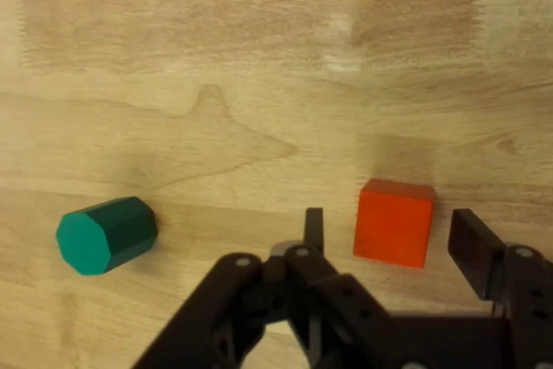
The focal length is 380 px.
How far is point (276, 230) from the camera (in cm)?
21.7
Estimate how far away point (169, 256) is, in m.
0.24
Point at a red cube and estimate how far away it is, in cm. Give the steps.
Pixel: (392, 225)
Edge pixels: (356, 218), (430, 228)
Apparent size = √((430 − 356)² + (228 − 218)²) = 75 px
Physical size ≈ 3.2 cm
Distance = focal length × physical size / apparent size = 380 × 3.2 / 75 = 16.2 cm
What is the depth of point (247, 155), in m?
0.21
